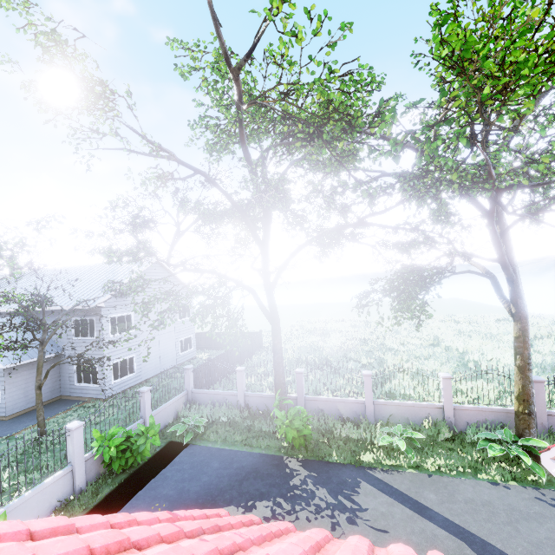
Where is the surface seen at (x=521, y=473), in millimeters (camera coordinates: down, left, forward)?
(6689, -8350, 9492)

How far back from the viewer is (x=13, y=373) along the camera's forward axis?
16062 millimetres

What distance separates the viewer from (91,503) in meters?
9.20

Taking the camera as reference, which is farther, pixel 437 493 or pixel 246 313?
pixel 246 313

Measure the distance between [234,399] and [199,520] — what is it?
12.7m

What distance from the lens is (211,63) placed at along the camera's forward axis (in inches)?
358

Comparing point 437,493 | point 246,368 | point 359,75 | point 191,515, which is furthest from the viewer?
point 246,368

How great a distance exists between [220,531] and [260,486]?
7.90 m

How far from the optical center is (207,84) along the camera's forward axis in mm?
11008

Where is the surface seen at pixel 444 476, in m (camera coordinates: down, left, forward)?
(6.92, -5.80, 9.65)

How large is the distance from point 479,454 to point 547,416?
3477 mm

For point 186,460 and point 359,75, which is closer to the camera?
point 359,75

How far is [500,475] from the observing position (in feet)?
30.8

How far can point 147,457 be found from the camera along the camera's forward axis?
38.3 feet

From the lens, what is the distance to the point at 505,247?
10898 mm

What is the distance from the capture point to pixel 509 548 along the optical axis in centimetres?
703

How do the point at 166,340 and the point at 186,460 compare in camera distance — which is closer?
the point at 186,460

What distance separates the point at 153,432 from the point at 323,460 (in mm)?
6720

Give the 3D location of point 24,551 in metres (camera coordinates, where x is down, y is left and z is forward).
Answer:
(1.47, 1.36, 1.49)

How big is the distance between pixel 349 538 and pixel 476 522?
7056mm

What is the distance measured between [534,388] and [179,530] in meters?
14.4

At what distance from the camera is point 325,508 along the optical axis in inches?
339

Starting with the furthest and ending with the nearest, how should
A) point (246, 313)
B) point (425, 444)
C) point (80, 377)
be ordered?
point (246, 313)
point (80, 377)
point (425, 444)
